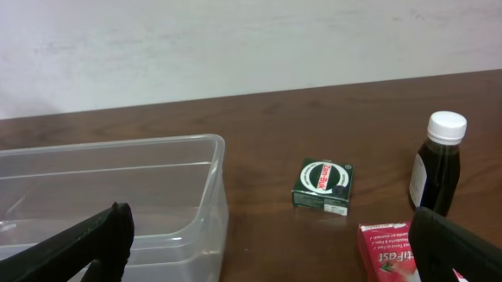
> Which vertical rule-of-thirds line is the white cap located at (447, 128) farther from: right or left?
A. left
B. right
A
> Gripper shoves the white cap located at (447, 128) sideways, camera view: which way does it go, right or left?
A. right
B. left
A
